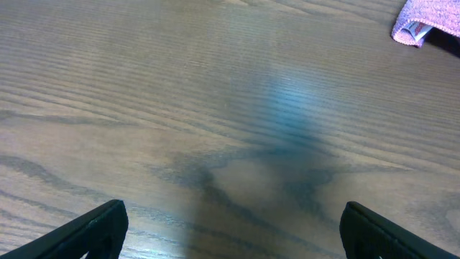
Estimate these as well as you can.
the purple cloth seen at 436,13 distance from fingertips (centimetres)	32
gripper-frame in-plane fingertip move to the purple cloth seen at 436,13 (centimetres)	22 to the right / 8 up
